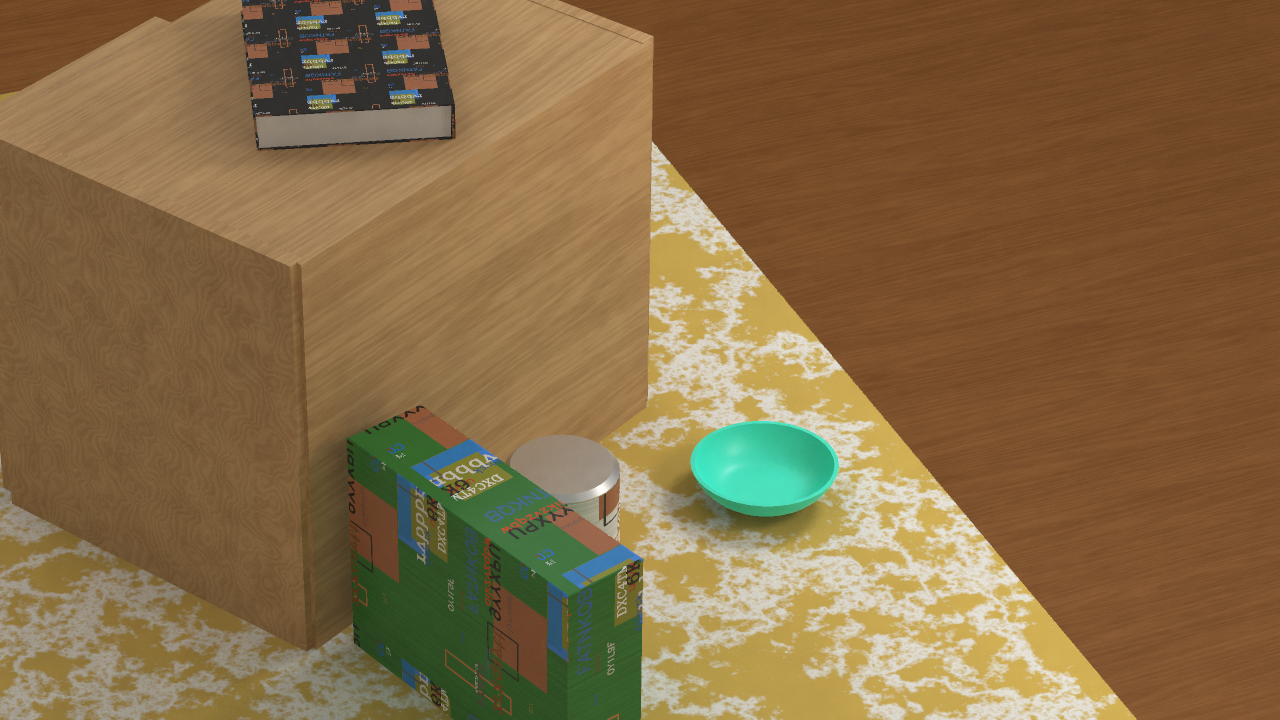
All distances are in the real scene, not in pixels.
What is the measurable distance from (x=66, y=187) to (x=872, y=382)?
6.031 feet

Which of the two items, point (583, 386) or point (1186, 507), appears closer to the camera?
point (583, 386)

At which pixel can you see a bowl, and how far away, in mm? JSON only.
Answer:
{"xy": [764, 467], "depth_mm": 2694}

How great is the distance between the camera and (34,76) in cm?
471.7

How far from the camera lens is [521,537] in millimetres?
2359

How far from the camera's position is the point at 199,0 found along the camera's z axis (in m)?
4.88

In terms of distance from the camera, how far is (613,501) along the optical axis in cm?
250.6

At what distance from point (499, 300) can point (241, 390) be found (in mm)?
200

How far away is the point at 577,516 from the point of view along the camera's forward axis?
2.38m

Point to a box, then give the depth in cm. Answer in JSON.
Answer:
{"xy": [487, 582], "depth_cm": 237.6}

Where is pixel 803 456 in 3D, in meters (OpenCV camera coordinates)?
(0.111, 0.066, 2.692)

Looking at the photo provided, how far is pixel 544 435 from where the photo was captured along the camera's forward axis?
266.3 cm

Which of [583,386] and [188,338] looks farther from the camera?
[583,386]

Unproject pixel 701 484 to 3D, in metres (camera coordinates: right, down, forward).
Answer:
(0.041, 0.083, 2.640)

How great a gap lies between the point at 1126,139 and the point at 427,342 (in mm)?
2245

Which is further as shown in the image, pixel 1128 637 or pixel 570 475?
pixel 1128 637

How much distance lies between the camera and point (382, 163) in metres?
2.47

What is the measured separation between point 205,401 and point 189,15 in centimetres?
29.5

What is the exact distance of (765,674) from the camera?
2.51 metres
